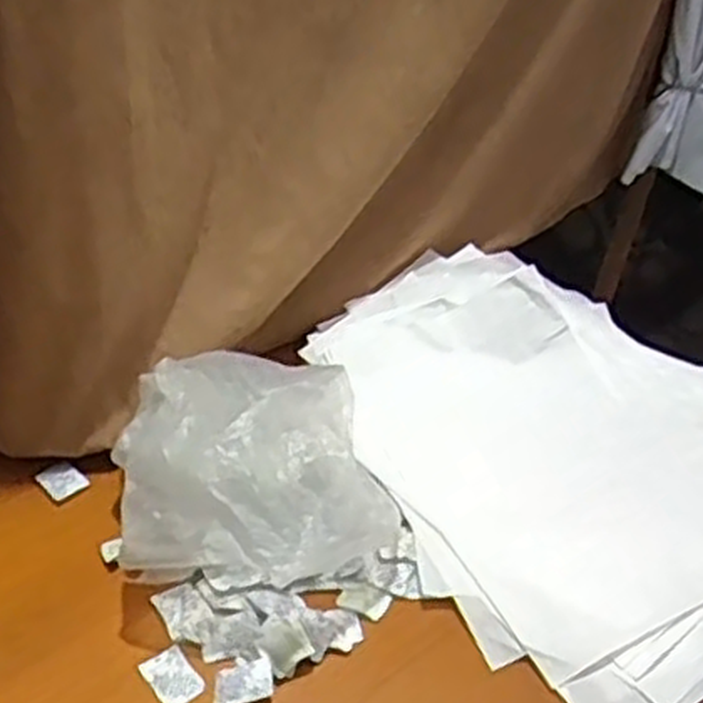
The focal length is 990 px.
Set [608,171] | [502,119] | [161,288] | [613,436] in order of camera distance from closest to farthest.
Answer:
1. [161,288]
2. [613,436]
3. [502,119]
4. [608,171]

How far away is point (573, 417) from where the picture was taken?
841 mm

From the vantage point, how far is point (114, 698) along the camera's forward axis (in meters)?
0.63

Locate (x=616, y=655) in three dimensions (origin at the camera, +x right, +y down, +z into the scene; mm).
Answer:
(183, 209, 660)

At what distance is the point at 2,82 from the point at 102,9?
7.1 cm

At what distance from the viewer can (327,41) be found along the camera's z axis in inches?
30.50

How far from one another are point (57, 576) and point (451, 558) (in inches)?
11.04

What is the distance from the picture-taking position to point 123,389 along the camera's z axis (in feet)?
2.50

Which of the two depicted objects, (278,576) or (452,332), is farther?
(452,332)

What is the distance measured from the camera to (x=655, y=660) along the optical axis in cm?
65.5

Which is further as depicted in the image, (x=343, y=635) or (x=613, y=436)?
(x=613, y=436)

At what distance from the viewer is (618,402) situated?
84.0 centimetres

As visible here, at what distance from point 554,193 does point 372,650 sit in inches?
23.87

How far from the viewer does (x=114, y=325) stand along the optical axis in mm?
719

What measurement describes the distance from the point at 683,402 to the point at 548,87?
331 mm

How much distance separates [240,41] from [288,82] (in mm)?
58

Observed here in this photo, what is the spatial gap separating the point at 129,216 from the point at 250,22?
0.544ft

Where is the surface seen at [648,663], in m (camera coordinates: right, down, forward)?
(0.203, 0.213, 0.653)

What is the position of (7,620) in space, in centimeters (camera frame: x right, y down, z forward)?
(-23.3, 18.2, 66.8)

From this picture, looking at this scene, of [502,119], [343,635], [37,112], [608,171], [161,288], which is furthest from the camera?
[608,171]

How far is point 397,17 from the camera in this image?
0.80m

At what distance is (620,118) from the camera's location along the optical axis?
1.14 metres

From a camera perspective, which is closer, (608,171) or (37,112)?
(37,112)
